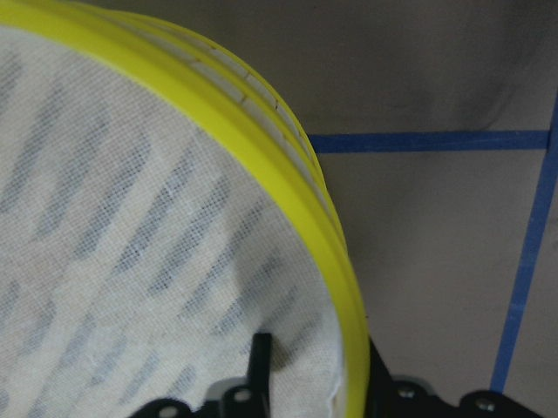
deeper of the spot at (x=82, y=101) and the spot at (x=69, y=316): The spot at (x=69, y=316)
depth diff the spot at (x=37, y=387) - the spot at (x=193, y=49): 5.2 cm
the spot at (x=257, y=30) → the spot at (x=323, y=88) length: 4.1 cm
the spot at (x=51, y=277) depth: 15.5 cm
